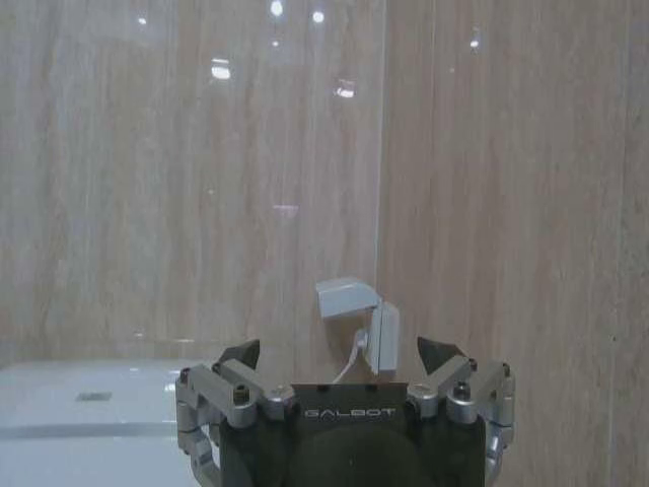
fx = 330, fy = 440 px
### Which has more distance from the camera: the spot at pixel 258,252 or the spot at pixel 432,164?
the spot at pixel 258,252

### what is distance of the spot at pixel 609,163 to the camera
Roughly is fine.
roughly 0.24 m

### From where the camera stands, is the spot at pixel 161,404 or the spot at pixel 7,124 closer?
the spot at pixel 161,404

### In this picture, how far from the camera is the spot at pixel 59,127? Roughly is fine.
roughly 0.65 m

